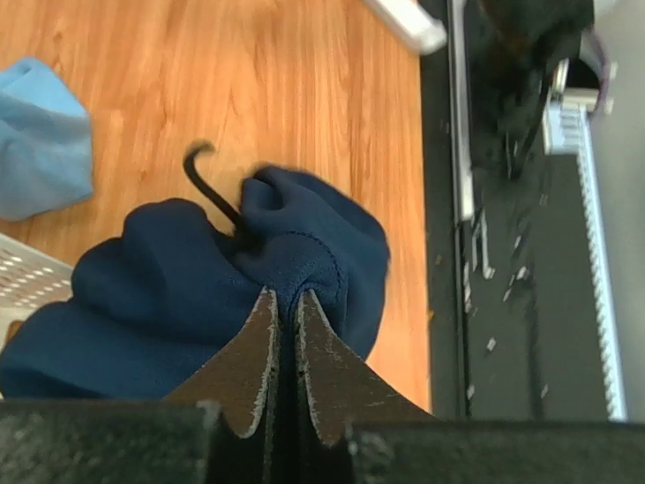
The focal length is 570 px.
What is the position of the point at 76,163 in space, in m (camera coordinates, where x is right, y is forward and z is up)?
(-0.205, 0.464, 0.065)

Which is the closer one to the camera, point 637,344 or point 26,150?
point 26,150

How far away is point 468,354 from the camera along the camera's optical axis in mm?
494

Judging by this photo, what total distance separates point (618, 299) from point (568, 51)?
0.718 feet

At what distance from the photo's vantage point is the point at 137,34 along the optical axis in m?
0.572

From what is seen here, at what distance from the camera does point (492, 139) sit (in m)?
0.559

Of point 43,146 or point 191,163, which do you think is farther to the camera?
point 191,163

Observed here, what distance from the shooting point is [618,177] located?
55.6 centimetres

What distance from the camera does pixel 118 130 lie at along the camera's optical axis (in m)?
0.535

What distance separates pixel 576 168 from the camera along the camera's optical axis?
21.90 inches

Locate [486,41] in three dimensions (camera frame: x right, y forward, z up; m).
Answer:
(0.155, 0.547, 0.190)

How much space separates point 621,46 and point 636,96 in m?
0.061

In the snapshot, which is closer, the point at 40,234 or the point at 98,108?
the point at 40,234

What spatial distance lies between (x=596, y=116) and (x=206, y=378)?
586mm

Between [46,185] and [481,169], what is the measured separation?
1.259 feet

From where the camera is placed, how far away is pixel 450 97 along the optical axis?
0.580 meters

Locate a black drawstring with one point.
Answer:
[220,200]

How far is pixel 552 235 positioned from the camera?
0.532 meters

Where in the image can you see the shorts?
(171, 292)
